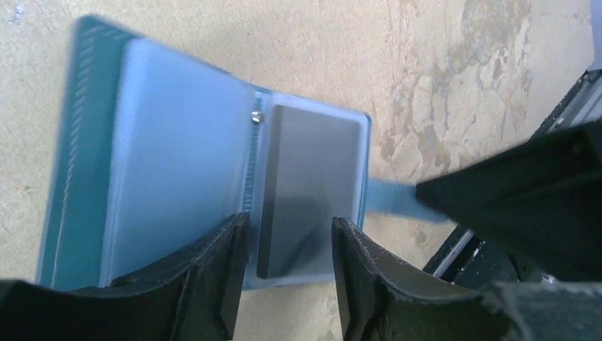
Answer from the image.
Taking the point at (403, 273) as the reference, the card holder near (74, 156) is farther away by 27 mm.
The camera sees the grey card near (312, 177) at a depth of 158 mm.
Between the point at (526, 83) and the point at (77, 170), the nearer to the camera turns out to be the point at (77, 170).
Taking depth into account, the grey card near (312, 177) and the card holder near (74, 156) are 100 mm apart.
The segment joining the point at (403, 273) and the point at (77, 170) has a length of 112 mm.
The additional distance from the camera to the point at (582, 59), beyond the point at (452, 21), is 173 mm.
